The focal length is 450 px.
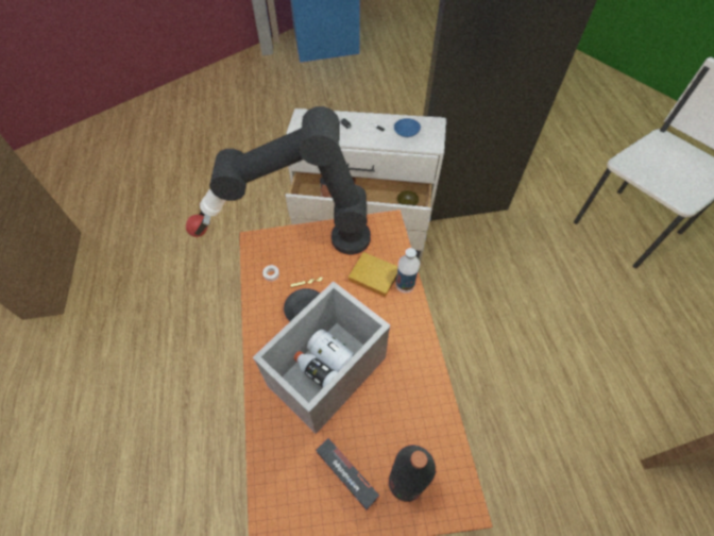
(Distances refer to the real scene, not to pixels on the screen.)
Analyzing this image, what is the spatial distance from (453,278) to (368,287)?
117.0 centimetres

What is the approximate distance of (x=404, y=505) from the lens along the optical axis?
114.9 centimetres

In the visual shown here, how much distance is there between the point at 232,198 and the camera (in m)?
1.333

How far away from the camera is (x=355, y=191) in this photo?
1381 millimetres

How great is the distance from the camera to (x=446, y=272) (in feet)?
8.404

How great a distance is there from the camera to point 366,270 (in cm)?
149.8

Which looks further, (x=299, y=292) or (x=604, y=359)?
(x=604, y=359)

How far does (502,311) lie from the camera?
2.433 m

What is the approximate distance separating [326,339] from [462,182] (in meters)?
1.561

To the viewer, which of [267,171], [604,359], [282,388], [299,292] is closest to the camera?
[282,388]

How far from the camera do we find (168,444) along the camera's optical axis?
203.9 cm

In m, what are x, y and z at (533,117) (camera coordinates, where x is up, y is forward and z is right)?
(0.708, 2.224, 0.828)

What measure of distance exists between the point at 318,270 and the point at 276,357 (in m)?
0.407

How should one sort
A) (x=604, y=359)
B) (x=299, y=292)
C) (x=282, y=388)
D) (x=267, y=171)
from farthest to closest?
(x=604, y=359)
(x=299, y=292)
(x=267, y=171)
(x=282, y=388)

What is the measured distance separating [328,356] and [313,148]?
0.561 meters

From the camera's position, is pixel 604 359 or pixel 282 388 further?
pixel 604 359

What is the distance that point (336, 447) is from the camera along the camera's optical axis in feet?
3.881

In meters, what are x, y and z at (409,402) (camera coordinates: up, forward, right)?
(-0.378, 1.291, 0.146)

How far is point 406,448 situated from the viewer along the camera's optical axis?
99.1cm

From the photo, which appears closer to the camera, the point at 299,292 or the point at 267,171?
the point at 267,171

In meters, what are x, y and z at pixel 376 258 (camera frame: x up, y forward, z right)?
(0.030, 1.523, 0.064)

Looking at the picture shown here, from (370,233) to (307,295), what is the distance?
1.022 ft

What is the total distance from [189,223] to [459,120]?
52.91 inches
